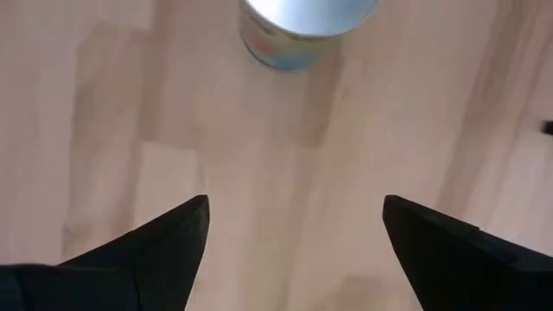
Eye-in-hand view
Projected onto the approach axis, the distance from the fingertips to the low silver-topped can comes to 1.0 inches.
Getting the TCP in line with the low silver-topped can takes 0.2 inches left and 2.5 inches up.
